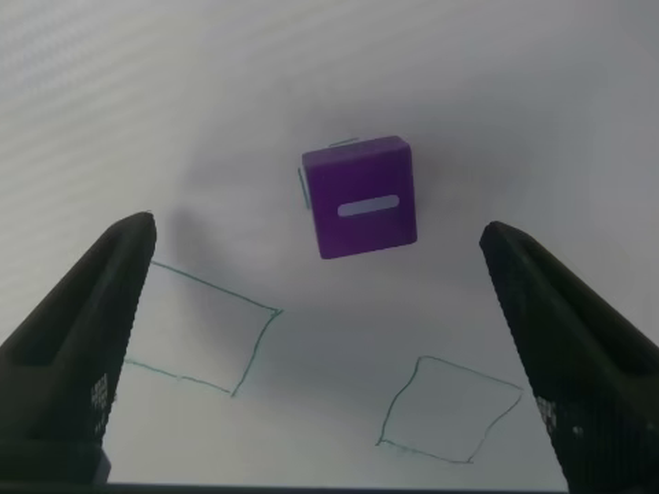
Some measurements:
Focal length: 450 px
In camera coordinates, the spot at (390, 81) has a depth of 0.13 m.
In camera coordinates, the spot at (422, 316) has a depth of 0.17 m.
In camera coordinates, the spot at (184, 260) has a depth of 0.14 m.
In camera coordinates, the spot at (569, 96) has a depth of 0.14 m.
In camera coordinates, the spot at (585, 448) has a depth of 0.09 m.
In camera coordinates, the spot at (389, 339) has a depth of 0.17 m.
